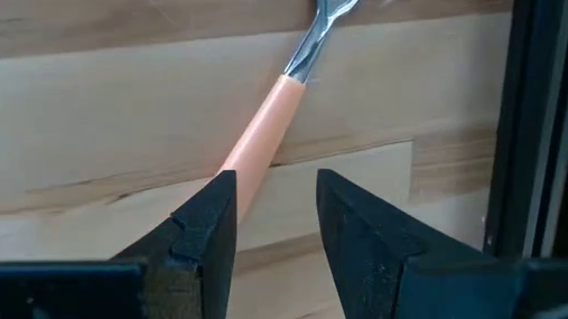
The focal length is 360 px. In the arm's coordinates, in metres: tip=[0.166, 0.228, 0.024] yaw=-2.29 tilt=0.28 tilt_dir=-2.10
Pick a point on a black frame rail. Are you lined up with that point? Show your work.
Black frame rail: at (542, 87)
Where the gripper would land: (243, 138)
Error right in the picture ≈ 0.142 m
Error up in the picture ≈ 0.015 m
Picture right, in the arm's axes = (cos(yaw), sin(yaw)) = (cos(-2.29), sin(-2.29)) = (-0.659, -0.752)
Picture up, in the arm's axes = (-sin(yaw), cos(yaw)) = (0.752, -0.659)
Move = error right × picture right + error up × picture up = 0.142 × (-0.659, -0.752) + 0.015 × (0.752, -0.659) = (-0.082, -0.117) m
Goal = tip + move = (0.166, 0.228) + (-0.082, -0.117) = (0.084, 0.111) m
Distance to move = √((-0.082)² + (-0.117)²) = 0.143 m
Lined up (within 0.02 m)? 0.143 ≥ 0.02, so no
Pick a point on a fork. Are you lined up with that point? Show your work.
Fork: at (260, 139)
Where the gripper would land: (243, 138)
Error right in the picture ≈ 0.008 m
Error up in the picture ≈ -0.001 m
Picture right, in the arm's axes = (cos(yaw), sin(yaw)) = (cos(-2.29), sin(-2.29)) = (-0.659, -0.752)
Picture up, in the arm's axes = (-sin(yaw), cos(yaw)) = (0.752, -0.659)
Move = error right × picture right + error up × picture up = 0.008 × (-0.659, -0.752) + (-0.001) × (0.752, -0.659) = (-0.006, -0.005) m
Goal = tip + move = (0.166, 0.228) + (-0.006, -0.005) = (0.160, 0.223) m
Distance to move = √((-0.006)² + (-0.005)²) = 0.008 m
Lined up (within 0.02 m)? 0.008 < 0.02, so yes
